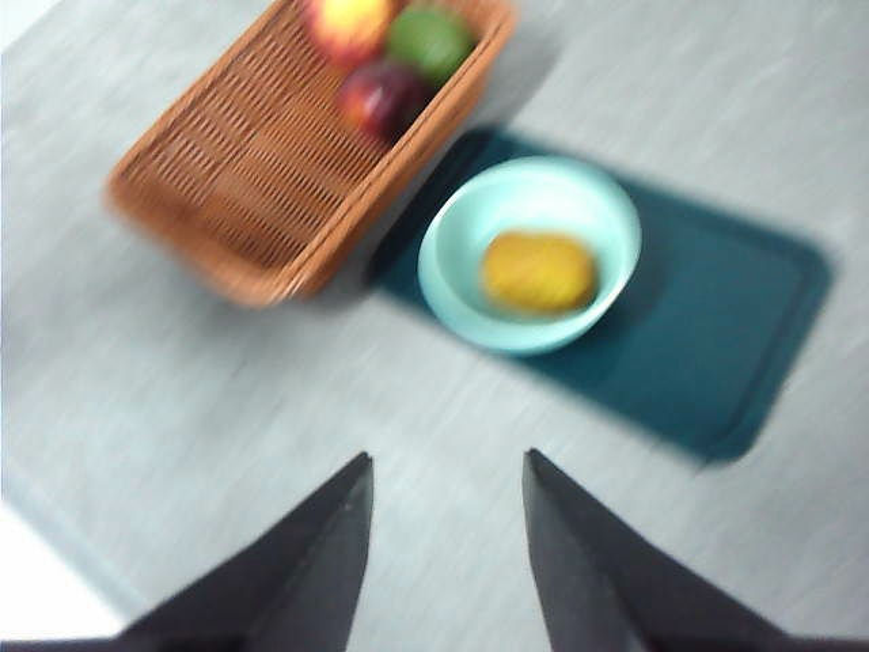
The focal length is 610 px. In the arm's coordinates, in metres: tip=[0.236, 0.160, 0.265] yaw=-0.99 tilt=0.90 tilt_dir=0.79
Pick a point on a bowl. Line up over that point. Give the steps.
Bowl: pixel (450, 265)
Going straight down, the gripper lands at: (553, 594)
Error right in the image ≈ -0.045 m
Error up in the image ≈ 0.184 m
Image right, in the arm's axes = (cos(yaw), sin(yaw)) = (cos(-0.99), sin(-0.99)) = (0.549, -0.836)
Image up, in the arm's axes = (-sin(yaw), cos(yaw)) = (0.836, 0.549)
Move = error right × image right + error up × image up = -0.045 × (0.549, -0.836) + 0.184 × (0.836, 0.549) = (0.129, 0.139) m
Target = tip + move = (0.236, 0.160) + (0.129, 0.139) = (0.365, 0.299) m
Distance to move = √(0.129² + 0.139²) = 0.190 m
Lined up to begin with (within 0.02 m)? 0.190 ≥ 0.02, so no
